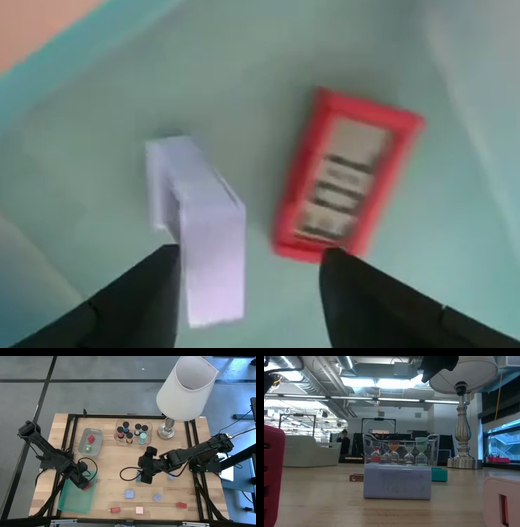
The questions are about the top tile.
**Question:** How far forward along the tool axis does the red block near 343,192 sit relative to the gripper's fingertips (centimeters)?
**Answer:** 5.9 centimetres.

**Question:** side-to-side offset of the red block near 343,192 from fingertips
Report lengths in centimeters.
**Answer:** 4.0 centimetres to the right.

